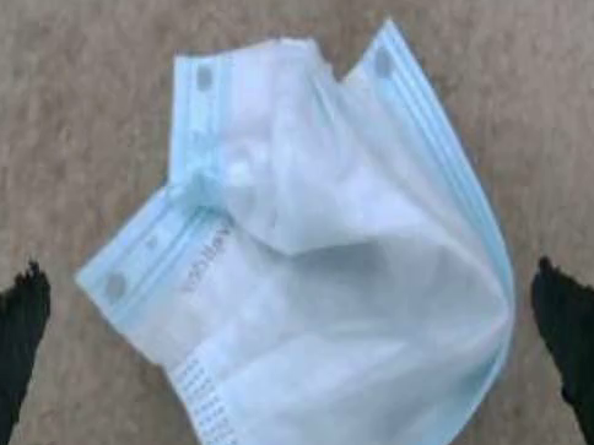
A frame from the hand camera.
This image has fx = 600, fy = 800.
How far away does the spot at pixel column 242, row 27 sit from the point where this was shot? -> 0.224 metres
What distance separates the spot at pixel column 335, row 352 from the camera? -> 0.165 metres
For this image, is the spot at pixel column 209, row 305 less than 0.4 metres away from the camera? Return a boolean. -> true
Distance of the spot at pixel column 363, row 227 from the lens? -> 0.166 metres
